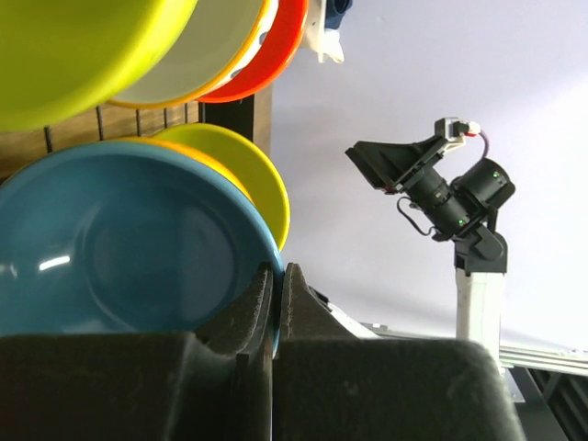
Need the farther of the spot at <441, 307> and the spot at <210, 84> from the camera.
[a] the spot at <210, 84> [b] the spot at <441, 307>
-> [b]
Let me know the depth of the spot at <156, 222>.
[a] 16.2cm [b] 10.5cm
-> [a]
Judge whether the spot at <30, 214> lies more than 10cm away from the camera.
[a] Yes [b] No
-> [a]
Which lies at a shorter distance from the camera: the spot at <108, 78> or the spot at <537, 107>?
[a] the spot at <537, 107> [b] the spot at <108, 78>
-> [b]
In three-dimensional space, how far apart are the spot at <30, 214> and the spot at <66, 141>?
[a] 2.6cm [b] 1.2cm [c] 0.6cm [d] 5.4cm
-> [d]
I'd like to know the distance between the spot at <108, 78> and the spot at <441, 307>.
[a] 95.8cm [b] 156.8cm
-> [a]
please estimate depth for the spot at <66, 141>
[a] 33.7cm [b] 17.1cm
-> [b]
